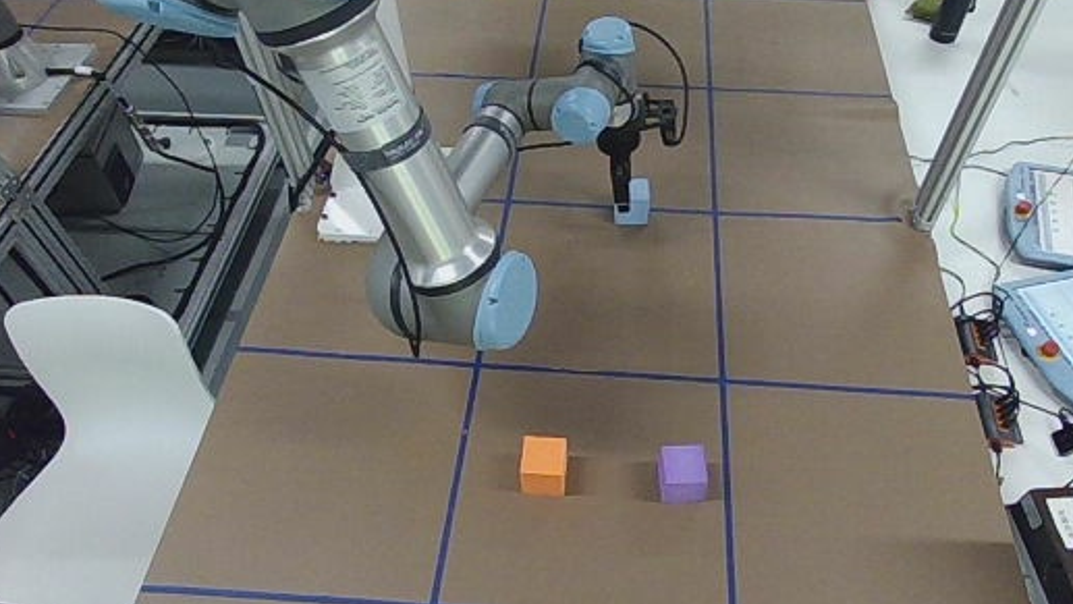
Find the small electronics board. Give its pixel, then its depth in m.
(995, 391), 1.300 m
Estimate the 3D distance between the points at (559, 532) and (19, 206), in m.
1.32
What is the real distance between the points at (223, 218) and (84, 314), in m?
1.13
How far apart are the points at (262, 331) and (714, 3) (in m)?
1.37
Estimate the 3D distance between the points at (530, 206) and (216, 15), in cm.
83.3
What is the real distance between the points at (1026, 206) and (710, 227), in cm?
68.2
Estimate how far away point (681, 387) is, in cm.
122.7
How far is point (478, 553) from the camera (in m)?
1.06
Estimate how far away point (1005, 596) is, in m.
1.03
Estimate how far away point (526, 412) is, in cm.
119.6
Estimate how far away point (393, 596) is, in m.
1.03
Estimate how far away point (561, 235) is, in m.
1.43
